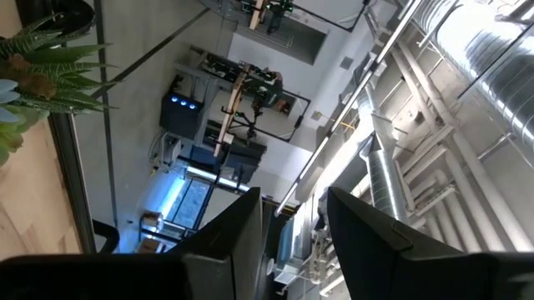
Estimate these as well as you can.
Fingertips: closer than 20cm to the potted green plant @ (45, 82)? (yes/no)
No.
